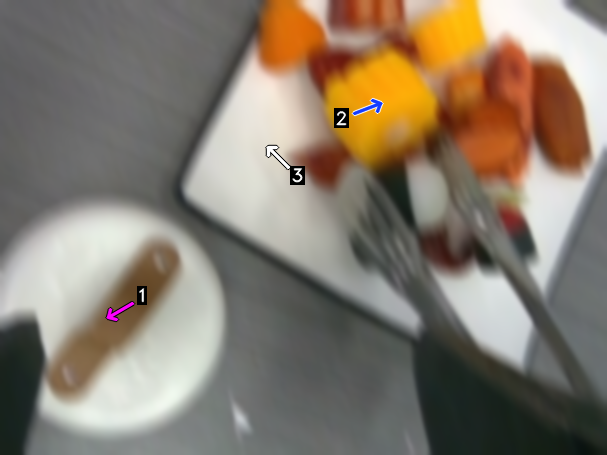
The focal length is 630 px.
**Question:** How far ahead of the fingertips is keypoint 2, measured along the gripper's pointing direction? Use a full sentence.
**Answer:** Measured along the approach axis, the fingertips are short of keypoint 2 by 5.9 inches.

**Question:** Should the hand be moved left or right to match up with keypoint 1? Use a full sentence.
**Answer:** In the photo, keypoint 1 is found to the left of the gripper.

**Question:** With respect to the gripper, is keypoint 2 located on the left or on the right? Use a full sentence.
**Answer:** From the hand's current position, keypoint 2 is to the right.

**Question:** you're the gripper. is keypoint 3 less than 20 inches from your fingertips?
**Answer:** Yes.

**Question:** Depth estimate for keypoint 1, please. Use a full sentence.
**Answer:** Keypoint 1 lies at roughly 10.4 inches from the camera.

